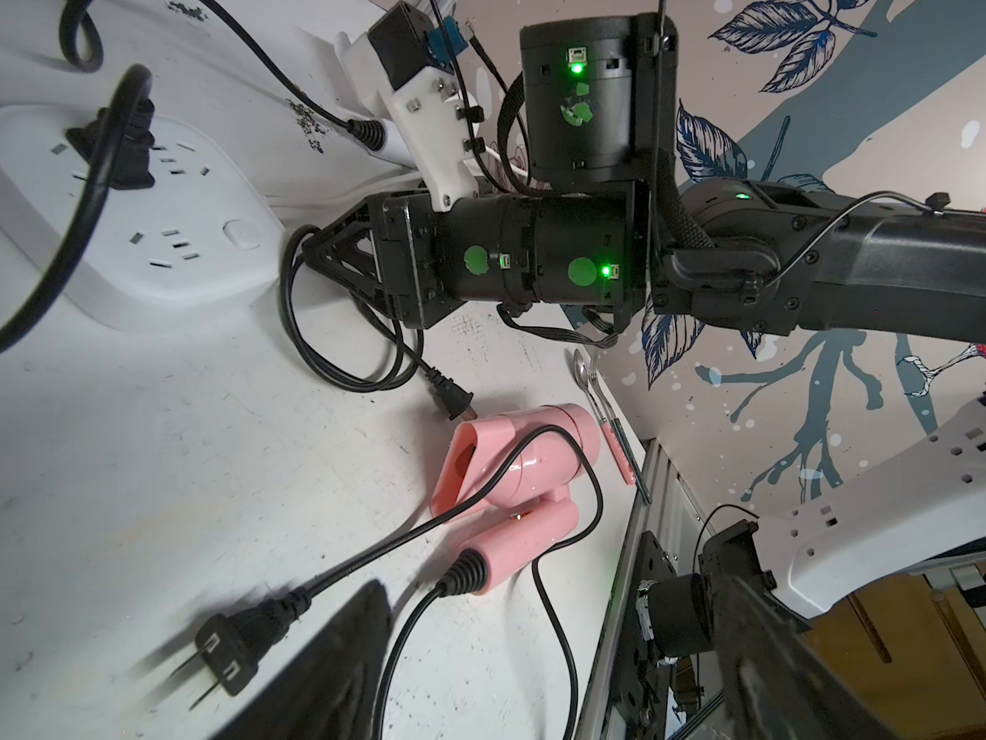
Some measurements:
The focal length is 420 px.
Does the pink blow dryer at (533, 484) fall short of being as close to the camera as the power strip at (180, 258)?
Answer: yes
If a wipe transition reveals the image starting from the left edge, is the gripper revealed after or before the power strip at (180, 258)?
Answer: after
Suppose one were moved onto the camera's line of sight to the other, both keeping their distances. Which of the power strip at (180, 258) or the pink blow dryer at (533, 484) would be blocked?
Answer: the pink blow dryer
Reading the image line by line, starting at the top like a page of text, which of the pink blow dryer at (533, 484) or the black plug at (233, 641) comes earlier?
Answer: the pink blow dryer
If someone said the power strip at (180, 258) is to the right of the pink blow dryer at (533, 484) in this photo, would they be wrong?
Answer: yes
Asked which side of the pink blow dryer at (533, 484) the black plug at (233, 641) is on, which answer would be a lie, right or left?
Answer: right
